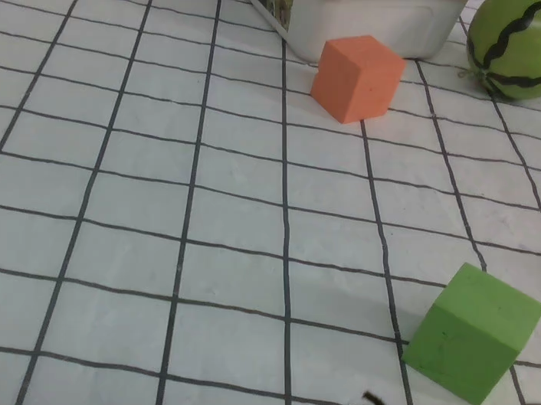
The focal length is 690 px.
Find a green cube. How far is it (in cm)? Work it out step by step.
Location: (473, 334)
Edges: (441, 384), (505, 283)
Size in pixels = sqrt((505 - 441)^2 + (384 - 283)^2) = 120 px
Physical size ≈ 4.8 cm
Depth = focal length * physical size / size in pixels = 690 * 4.8 / 120 = 27.6 cm
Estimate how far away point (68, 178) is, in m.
0.34
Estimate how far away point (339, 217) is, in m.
0.35
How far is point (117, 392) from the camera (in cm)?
25.2
